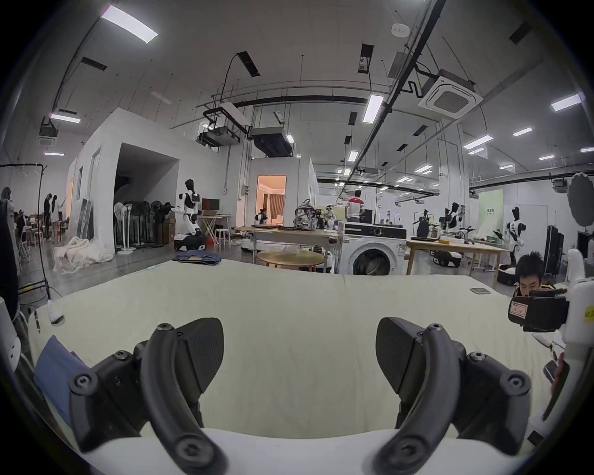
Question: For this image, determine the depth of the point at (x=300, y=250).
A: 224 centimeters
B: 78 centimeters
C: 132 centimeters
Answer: A

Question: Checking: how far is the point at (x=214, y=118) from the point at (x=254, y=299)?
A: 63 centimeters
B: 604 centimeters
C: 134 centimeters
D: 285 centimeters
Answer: B

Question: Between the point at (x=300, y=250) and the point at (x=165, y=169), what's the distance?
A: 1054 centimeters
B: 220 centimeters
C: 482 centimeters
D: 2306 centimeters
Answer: C

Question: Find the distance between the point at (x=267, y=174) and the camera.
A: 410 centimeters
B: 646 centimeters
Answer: B

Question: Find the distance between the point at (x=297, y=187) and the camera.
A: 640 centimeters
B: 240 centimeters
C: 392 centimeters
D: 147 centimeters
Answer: A

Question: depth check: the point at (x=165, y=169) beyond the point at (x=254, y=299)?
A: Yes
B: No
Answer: A

